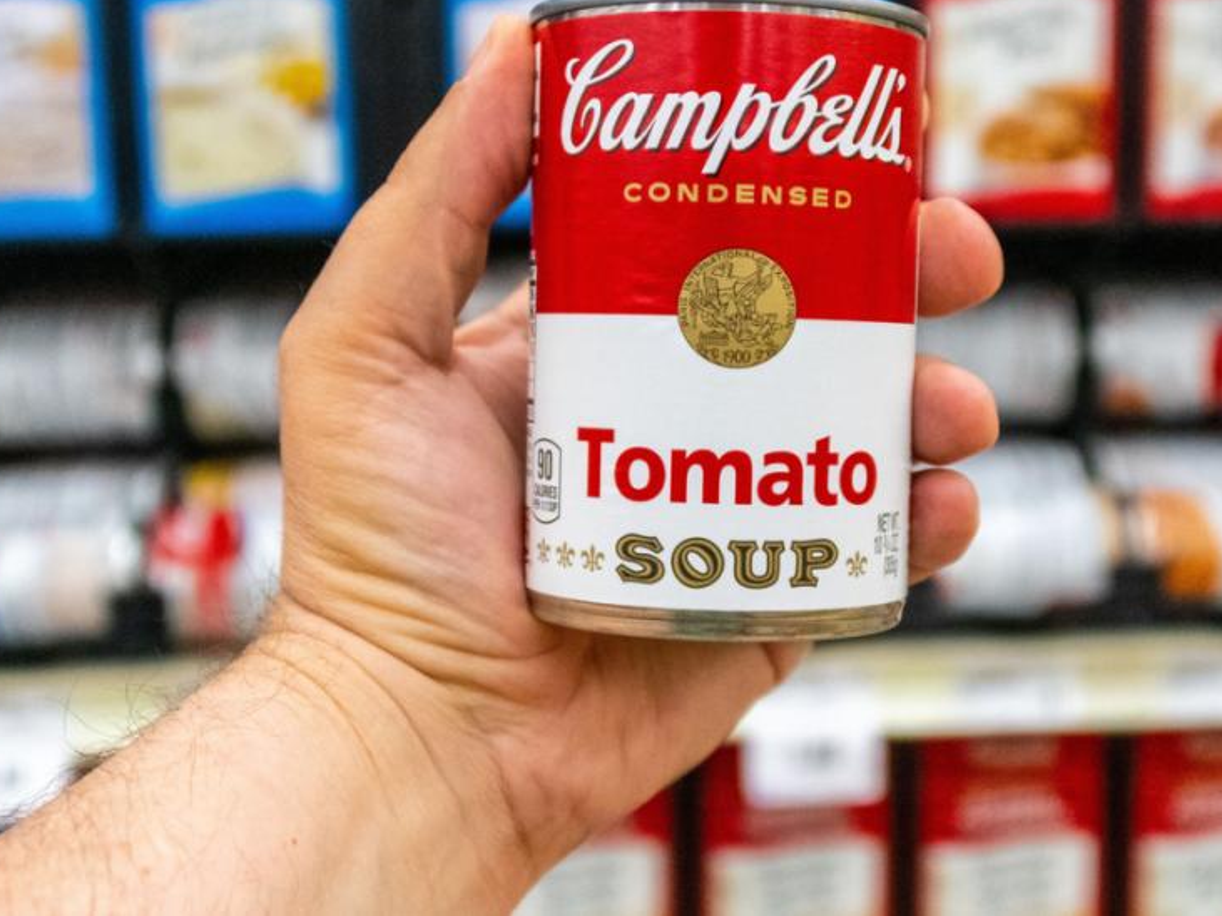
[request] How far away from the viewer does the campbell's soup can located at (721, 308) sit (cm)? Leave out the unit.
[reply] 32.7
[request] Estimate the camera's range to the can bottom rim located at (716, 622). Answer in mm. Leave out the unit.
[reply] 324
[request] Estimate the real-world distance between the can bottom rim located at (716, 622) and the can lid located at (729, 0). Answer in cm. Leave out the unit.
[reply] 10.5
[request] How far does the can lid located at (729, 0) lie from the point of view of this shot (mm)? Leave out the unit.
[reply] 329
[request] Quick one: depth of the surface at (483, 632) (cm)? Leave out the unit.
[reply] 37.8
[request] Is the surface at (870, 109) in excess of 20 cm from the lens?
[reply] yes
